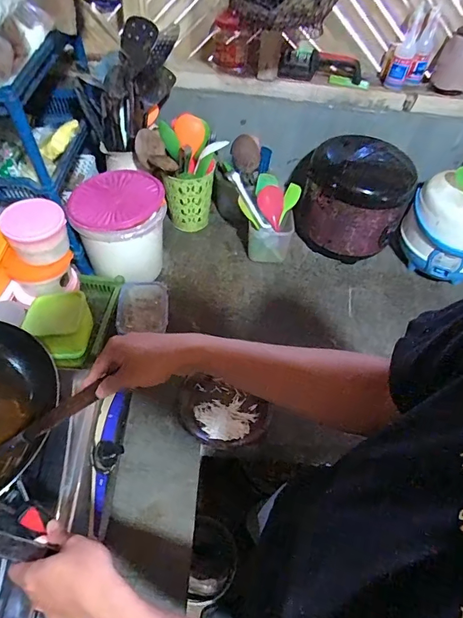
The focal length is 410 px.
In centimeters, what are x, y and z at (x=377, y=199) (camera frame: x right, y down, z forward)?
(34.0, -25.4, 96.0)

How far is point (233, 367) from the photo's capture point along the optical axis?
447 millimetres

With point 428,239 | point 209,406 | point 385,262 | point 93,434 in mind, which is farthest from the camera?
point 385,262

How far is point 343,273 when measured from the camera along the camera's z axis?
1.097m

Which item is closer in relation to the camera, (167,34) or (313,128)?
(167,34)

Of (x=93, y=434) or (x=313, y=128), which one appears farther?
(x=313, y=128)

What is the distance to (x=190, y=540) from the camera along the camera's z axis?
0.690 metres

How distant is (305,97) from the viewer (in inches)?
42.14

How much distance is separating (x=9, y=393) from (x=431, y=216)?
94.8 centimetres

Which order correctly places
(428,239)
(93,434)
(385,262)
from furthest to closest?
(385,262) > (428,239) > (93,434)

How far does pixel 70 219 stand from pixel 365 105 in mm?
783

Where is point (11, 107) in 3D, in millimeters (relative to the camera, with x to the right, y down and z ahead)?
(-374, -341, 711)

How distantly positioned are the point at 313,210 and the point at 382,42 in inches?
16.96

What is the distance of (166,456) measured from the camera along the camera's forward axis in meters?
0.763

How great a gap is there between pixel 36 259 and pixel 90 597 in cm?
60.7

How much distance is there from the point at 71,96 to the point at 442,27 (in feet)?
2.969

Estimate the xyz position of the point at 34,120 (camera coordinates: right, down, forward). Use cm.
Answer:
(-49.2, -46.9, 104.6)

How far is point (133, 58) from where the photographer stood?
905 millimetres

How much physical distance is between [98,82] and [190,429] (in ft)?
2.419

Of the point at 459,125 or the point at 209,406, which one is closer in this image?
the point at 209,406

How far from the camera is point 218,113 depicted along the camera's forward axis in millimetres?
1106

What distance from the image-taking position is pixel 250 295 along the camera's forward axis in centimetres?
102.1

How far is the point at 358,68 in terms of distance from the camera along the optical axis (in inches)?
41.28
